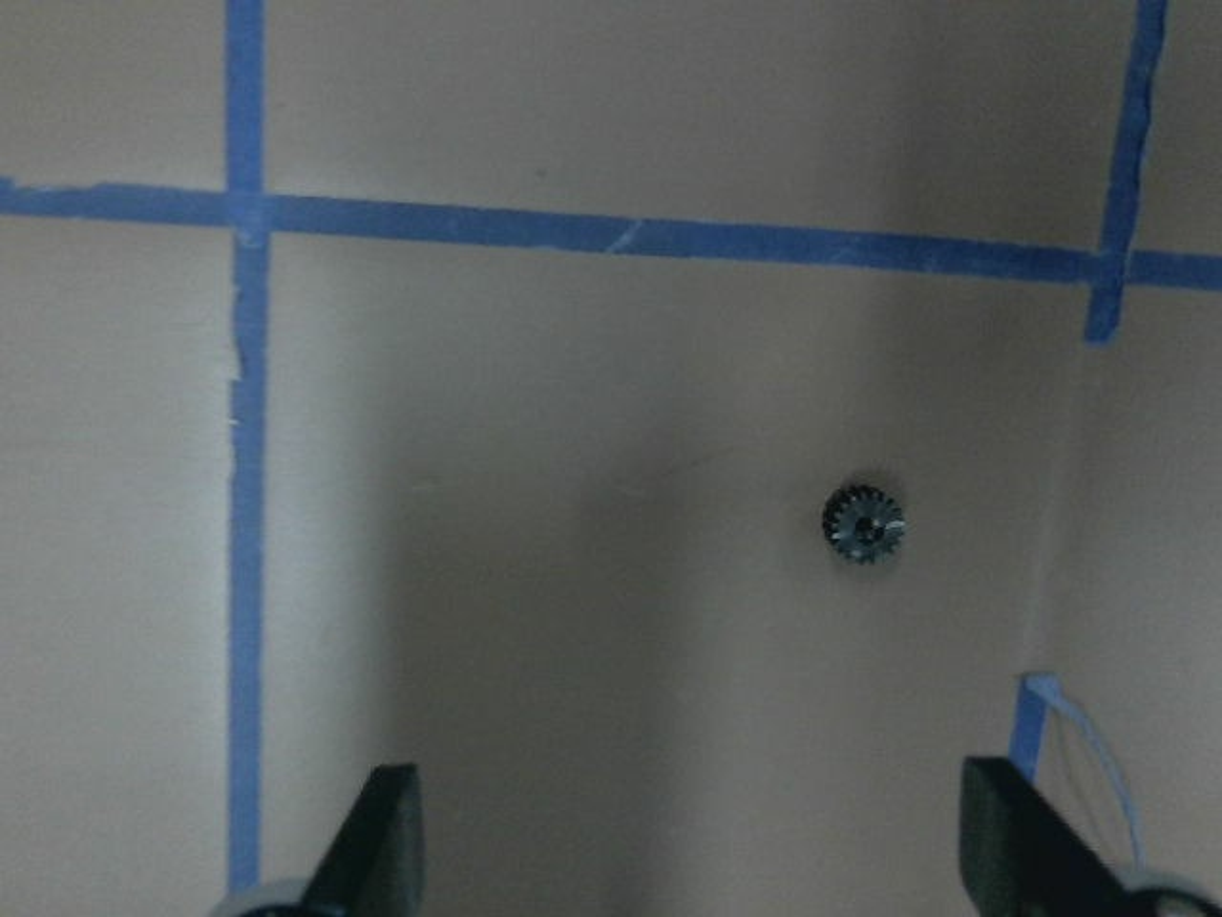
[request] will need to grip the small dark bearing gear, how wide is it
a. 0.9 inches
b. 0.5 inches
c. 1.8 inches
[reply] a.
